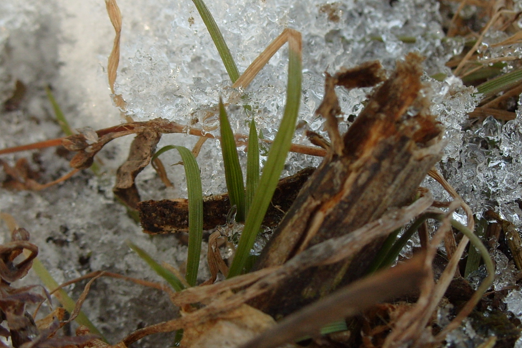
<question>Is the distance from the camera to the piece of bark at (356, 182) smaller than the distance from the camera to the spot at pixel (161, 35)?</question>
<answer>yes</answer>
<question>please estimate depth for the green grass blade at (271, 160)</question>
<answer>approximately 11.9 centimeters</answer>
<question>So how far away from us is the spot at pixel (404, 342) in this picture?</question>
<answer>approximately 11.0 centimeters</answer>
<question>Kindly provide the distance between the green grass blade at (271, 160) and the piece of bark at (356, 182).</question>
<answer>approximately 1.4 centimeters</answer>
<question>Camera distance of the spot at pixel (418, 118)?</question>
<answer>approximately 11.0 centimeters</answer>
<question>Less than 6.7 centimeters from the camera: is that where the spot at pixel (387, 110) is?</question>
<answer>no</answer>
